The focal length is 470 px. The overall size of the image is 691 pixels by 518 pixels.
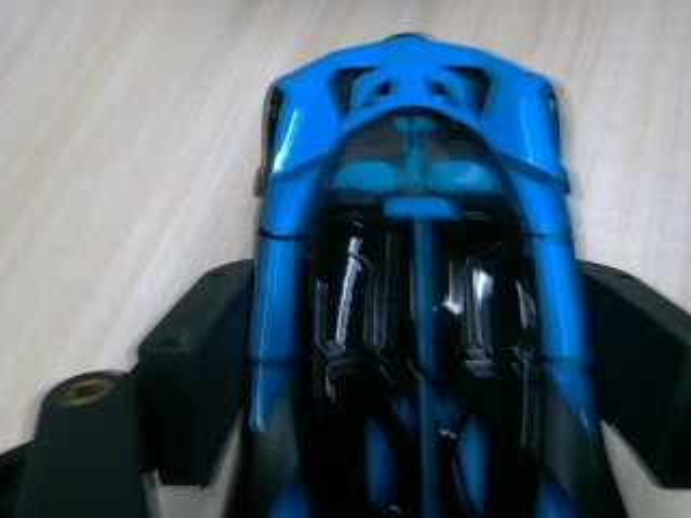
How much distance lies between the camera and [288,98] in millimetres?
94

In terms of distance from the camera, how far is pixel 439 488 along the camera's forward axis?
0.071 meters

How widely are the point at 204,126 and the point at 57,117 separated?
0.045 metres

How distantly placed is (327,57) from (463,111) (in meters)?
0.032

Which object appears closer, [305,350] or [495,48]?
[305,350]

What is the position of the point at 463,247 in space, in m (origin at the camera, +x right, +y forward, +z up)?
(0.020, 0.080, 0.002)

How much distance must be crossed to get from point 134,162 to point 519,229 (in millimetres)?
105

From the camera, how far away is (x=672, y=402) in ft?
0.204

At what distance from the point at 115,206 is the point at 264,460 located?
8.7 centimetres

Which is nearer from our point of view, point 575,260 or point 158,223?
point 575,260

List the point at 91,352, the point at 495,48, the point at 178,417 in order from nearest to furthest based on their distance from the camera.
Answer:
the point at 178,417 → the point at 91,352 → the point at 495,48

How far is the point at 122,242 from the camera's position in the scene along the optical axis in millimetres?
124

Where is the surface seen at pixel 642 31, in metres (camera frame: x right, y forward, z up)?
(0.090, 0.136, 0.069)

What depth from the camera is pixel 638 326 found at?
69 mm

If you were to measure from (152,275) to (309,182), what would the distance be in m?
0.056

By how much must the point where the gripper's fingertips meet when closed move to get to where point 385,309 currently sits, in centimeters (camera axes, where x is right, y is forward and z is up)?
(-0.9, -3.5, -0.1)

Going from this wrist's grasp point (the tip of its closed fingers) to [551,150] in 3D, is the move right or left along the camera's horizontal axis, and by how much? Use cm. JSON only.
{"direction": "right", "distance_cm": 2.3}

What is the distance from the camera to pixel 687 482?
0.212 ft

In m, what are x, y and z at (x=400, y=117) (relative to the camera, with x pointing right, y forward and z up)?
(0.011, 0.090, 0.027)

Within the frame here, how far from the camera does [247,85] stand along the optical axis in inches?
5.52

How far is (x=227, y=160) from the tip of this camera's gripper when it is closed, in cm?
6.2

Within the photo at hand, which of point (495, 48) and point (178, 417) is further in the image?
point (495, 48)

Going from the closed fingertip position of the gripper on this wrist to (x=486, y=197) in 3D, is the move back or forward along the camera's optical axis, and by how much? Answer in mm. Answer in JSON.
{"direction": "back", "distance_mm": 30}

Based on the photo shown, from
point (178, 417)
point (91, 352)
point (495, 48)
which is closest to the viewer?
point (178, 417)

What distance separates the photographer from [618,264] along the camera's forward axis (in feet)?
0.361

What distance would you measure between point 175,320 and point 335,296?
1.01 inches

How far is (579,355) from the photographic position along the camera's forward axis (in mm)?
74
